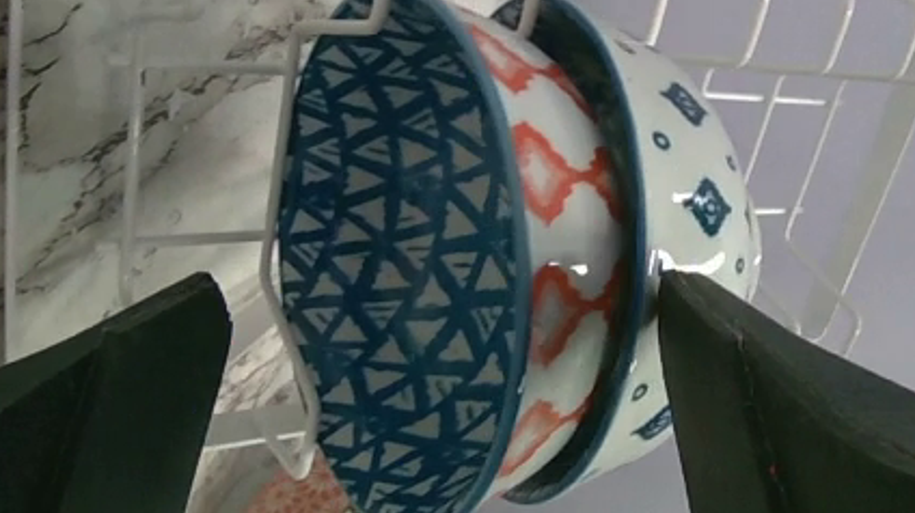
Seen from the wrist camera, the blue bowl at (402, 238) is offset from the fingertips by 0.012 m to the left.
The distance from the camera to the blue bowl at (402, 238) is 0.212 m.
